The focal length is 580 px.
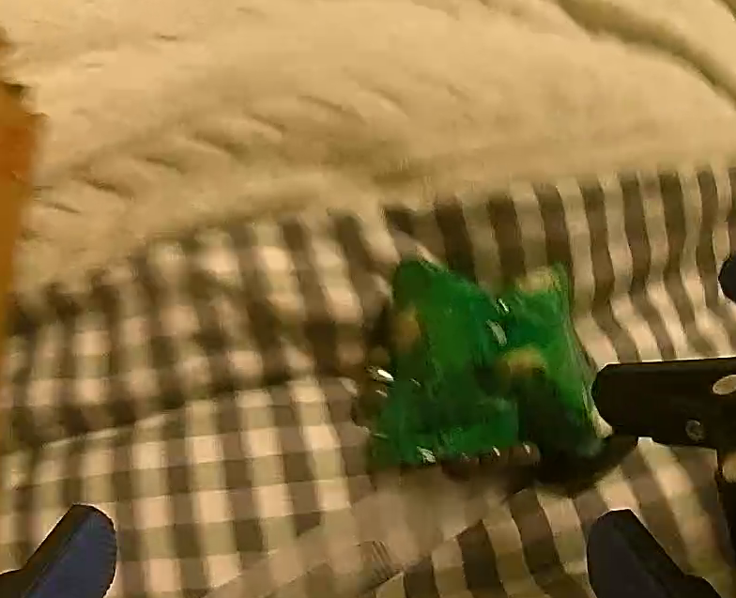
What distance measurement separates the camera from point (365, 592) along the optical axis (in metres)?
0.152

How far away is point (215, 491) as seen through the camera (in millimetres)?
163

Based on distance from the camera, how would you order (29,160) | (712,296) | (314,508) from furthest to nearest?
(712,296), (29,160), (314,508)

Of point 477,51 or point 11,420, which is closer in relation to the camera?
point 11,420

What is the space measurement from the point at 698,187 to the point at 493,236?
3.64 inches

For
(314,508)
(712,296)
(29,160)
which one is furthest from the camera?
(712,296)

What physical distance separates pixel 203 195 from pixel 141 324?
52mm

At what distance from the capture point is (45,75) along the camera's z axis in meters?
0.284

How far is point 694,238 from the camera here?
20.9cm

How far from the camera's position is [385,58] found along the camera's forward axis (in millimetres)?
221

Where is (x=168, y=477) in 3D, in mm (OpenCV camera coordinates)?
(-61, 54, 164)

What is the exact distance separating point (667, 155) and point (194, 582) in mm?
230

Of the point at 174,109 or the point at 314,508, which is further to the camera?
the point at 174,109

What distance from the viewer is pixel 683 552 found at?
0.135 meters

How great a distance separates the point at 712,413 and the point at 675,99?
190 mm

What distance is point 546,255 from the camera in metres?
0.198

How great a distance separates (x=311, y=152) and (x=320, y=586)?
147 mm

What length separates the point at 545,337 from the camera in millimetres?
168

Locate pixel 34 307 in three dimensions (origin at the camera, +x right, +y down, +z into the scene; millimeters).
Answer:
(-122, 1, 186)

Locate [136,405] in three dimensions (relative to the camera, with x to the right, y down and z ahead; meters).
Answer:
(-0.076, 0.034, 0.177)

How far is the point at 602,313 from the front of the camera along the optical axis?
0.212 m

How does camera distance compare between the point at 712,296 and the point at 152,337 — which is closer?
the point at 152,337

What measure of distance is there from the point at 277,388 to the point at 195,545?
0.193 ft
